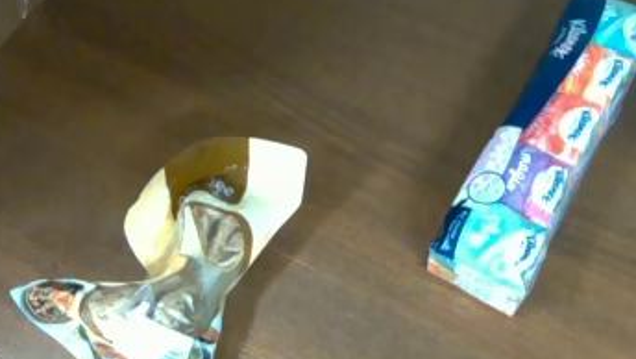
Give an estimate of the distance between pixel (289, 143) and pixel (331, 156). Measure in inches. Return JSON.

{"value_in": 1.5}

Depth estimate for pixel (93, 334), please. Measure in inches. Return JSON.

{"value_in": 16.4}

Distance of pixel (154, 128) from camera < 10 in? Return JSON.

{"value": false}

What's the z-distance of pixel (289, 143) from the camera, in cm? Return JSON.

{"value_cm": 51.6}

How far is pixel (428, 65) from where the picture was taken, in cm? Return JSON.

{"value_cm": 53.4}

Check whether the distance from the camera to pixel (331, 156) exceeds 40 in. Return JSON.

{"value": false}

